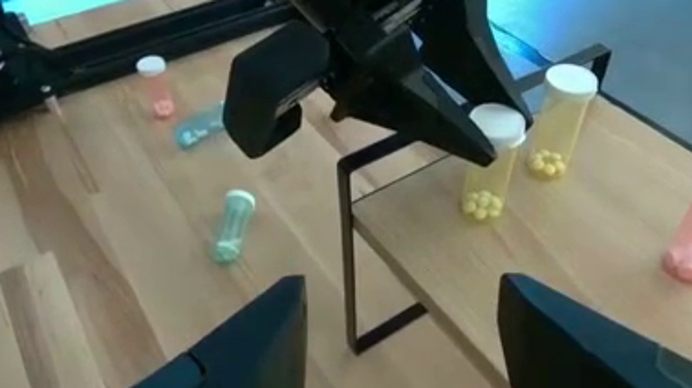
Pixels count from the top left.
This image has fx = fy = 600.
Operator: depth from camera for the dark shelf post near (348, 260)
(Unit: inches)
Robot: 13.9 inches
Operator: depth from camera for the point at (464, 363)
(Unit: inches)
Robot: 16.5 inches
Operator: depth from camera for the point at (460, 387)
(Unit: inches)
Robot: 16.0 inches
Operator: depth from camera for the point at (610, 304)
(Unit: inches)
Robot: 11.0 inches
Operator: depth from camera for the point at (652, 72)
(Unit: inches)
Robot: 84.9 inches
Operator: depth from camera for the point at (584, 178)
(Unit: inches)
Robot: 13.5 inches
